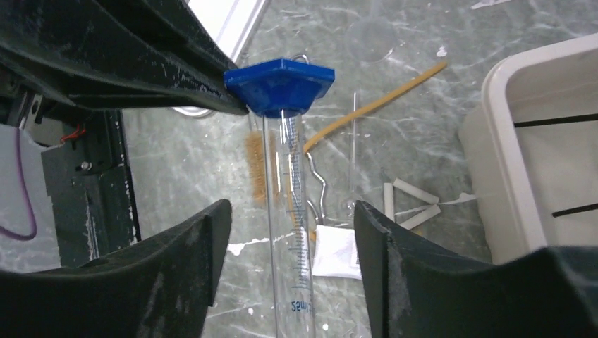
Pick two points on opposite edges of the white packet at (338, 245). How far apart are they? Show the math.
Real size ~ 5.6 cm
Edge pixels: (336, 276), (340, 228)
Size in pixels = sqrt((340 - 336)**2 + (276 - 228)**2) = 48 px
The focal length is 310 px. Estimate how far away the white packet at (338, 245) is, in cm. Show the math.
Depth = focal length * real size / size in pixels = 310 * 5.6 / 48 = 36.2 cm
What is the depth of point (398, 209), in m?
0.367
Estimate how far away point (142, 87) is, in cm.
10.4
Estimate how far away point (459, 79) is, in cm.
36.6
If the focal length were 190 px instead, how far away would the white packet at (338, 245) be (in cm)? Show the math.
Depth = focal length * real size / size in pixels = 190 * 5.6 / 48 = 22.2 cm
